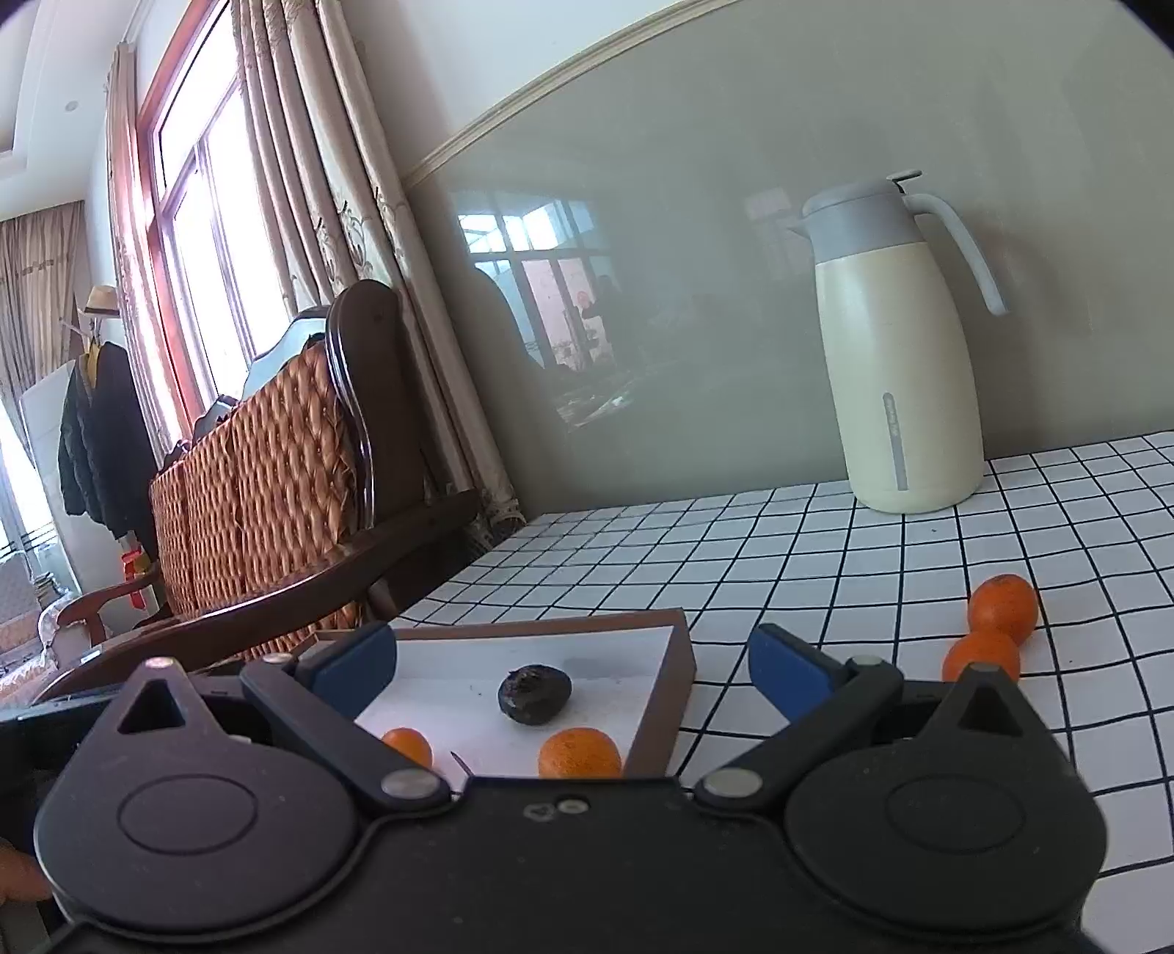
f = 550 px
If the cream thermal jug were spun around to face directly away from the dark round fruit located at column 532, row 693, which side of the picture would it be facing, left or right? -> Right
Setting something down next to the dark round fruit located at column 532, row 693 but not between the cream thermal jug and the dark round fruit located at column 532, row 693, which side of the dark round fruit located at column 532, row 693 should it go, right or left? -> Left
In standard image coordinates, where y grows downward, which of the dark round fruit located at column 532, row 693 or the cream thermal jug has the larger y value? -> The dark round fruit
